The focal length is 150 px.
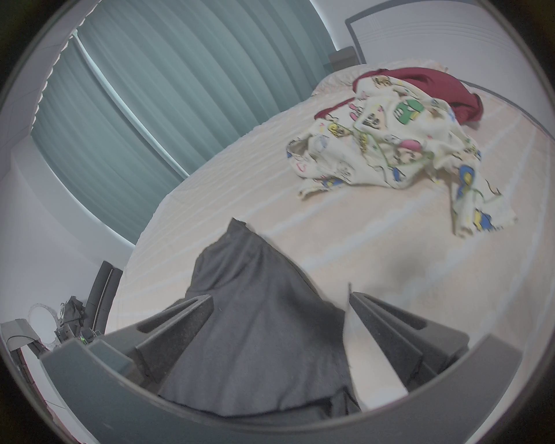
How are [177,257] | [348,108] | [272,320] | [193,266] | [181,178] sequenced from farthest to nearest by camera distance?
[181,178]
[177,257]
[193,266]
[348,108]
[272,320]

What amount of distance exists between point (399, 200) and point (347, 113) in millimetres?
176

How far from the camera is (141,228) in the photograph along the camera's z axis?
1.627 metres

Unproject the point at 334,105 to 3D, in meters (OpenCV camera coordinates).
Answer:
(0.228, -0.469, 0.487)

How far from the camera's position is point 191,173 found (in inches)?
52.71

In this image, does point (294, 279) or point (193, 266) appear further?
point (193, 266)

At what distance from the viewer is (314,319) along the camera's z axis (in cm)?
12.7

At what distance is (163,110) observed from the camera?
0.883 metres

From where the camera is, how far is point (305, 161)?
24.9cm

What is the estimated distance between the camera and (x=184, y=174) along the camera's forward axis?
51.63 inches

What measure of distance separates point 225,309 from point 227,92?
1.424 metres

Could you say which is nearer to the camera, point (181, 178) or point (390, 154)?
point (390, 154)

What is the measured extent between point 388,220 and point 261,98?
54.01 inches

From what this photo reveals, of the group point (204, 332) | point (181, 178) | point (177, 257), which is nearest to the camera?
point (204, 332)

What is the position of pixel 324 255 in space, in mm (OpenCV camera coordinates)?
(56, 40, 172)

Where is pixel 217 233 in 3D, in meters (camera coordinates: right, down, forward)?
(-0.132, 0.025, 0.319)

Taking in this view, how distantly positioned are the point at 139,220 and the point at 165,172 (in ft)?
2.918

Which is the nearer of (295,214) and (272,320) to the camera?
(272,320)

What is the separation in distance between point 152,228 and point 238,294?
893 mm

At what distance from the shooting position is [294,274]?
161 millimetres

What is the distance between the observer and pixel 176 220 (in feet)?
1.798

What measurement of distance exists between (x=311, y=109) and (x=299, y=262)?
0.701 metres

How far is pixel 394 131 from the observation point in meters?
0.149
